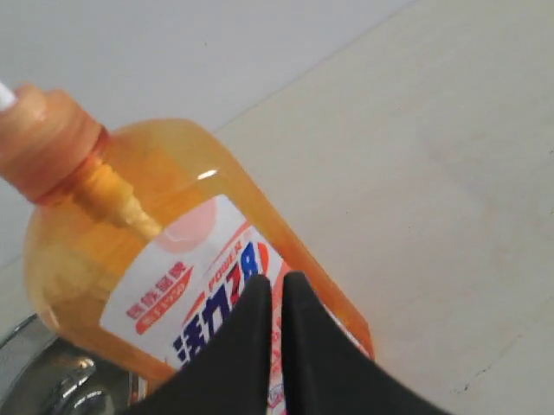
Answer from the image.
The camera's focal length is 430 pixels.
gripper move toward the bottle: Left 4.1 cm, up 0.8 cm, forward 2.9 cm.
